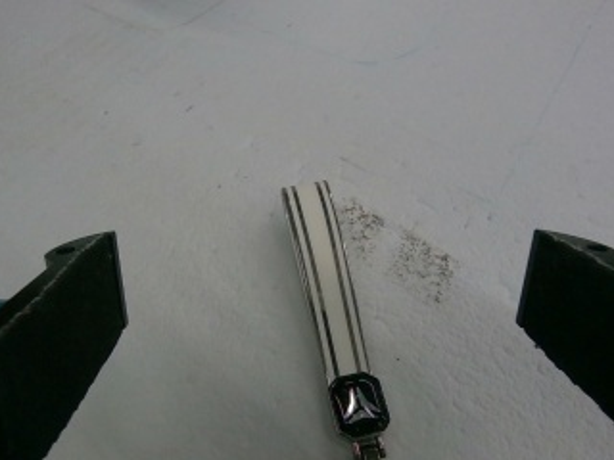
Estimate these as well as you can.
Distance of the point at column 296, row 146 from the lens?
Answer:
Approx. 192 millimeters.
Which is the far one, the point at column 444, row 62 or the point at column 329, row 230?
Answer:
The point at column 444, row 62.
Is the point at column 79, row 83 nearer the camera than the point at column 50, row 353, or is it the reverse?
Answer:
The point at column 50, row 353.
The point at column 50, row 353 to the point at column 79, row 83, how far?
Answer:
Approx. 201 millimeters.
